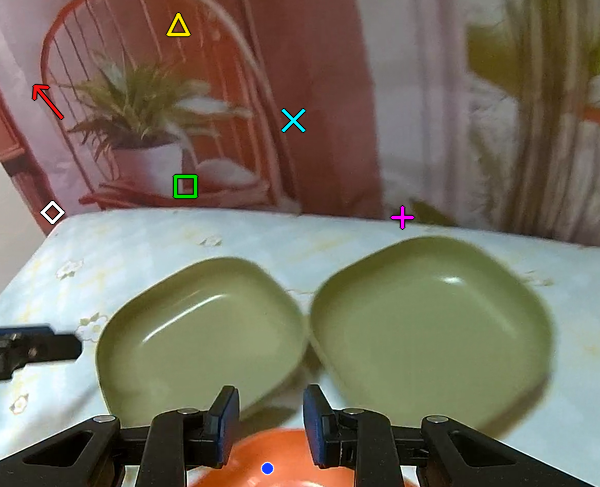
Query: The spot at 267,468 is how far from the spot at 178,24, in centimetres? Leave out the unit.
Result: 43.2
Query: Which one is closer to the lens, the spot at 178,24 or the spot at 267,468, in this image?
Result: spot at 267,468
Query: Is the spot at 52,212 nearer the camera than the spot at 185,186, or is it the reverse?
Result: spot at 185,186
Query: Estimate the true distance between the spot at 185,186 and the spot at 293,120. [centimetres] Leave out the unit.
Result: 19.9
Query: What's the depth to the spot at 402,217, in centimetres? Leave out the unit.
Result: 44.1
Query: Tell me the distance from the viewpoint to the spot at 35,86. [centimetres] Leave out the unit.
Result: 49.9
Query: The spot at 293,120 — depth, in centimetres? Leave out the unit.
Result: 41.6
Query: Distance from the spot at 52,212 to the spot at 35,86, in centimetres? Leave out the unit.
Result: 33.1
